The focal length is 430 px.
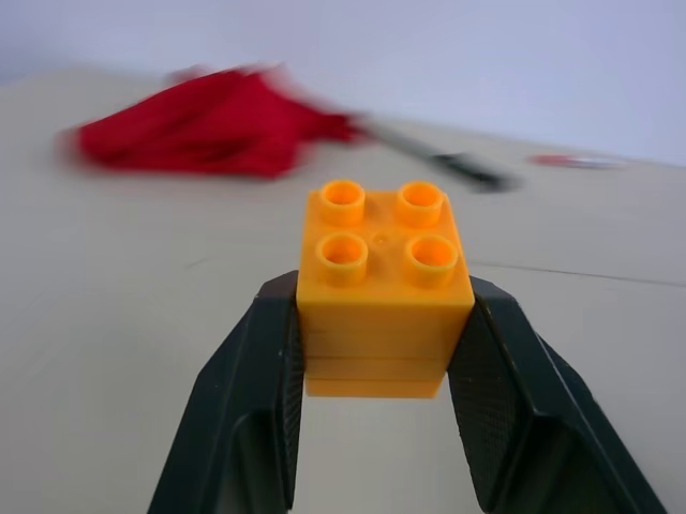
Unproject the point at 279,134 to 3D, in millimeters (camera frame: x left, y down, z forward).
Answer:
(53, -103, 350)

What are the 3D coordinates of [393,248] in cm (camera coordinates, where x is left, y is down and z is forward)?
(-1.0, -0.2, 8.2)

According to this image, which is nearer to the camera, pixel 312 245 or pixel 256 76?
pixel 312 245

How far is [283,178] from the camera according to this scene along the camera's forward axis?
1.212 feet

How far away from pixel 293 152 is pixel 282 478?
335 millimetres

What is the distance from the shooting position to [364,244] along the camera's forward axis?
78mm

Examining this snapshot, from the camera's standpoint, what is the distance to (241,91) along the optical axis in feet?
1.187

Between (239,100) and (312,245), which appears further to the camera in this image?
(239,100)

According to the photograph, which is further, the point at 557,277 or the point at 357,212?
the point at 557,277

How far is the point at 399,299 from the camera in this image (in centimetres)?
7.4

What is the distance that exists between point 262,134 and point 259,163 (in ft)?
0.078

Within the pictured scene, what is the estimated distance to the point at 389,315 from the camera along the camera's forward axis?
76mm

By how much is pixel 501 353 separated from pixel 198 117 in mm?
335

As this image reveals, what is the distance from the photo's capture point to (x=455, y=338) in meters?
0.081

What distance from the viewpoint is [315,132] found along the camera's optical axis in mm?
445

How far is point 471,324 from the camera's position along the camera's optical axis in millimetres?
77

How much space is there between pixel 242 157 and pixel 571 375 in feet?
1.061

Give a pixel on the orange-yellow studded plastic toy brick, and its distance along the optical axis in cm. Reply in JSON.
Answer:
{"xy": [384, 288], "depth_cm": 7.6}
